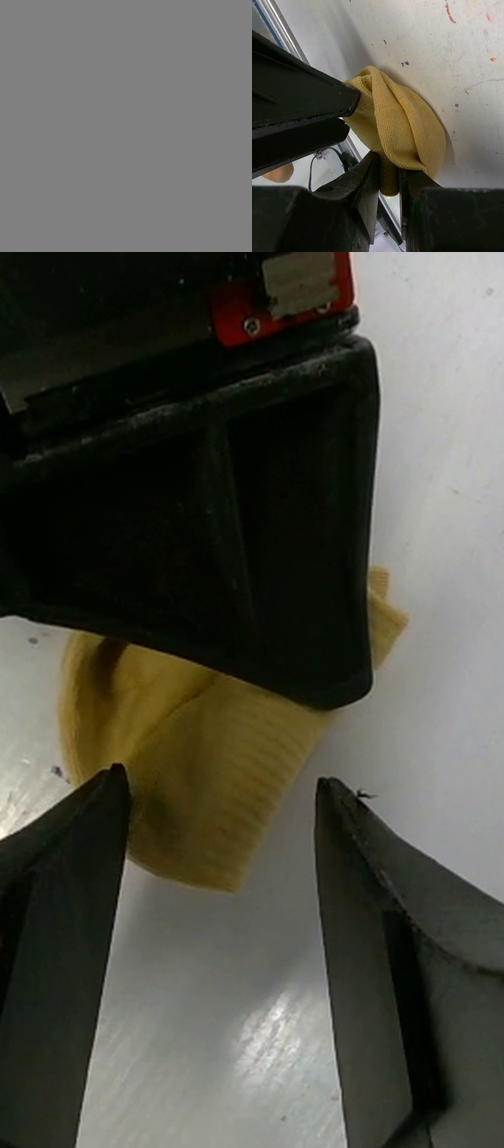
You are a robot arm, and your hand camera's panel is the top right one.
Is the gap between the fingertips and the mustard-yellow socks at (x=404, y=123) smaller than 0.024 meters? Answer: no
